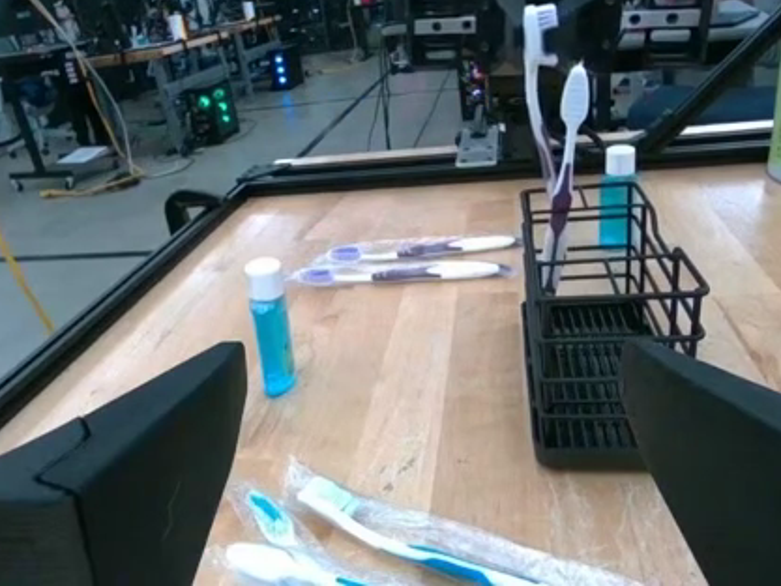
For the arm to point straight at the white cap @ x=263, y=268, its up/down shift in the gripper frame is 85 millimetres down.
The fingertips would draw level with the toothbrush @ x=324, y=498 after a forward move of 155 millimetres.
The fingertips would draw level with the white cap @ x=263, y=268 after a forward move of 264 millimetres.
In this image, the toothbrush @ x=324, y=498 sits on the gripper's left.
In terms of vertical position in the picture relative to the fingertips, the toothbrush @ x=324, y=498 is further down.
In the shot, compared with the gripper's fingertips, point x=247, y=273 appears higher.
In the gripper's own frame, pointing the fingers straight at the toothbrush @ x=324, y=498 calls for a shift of 36 millimetres left and 171 millimetres down.
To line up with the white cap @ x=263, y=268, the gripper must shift left.
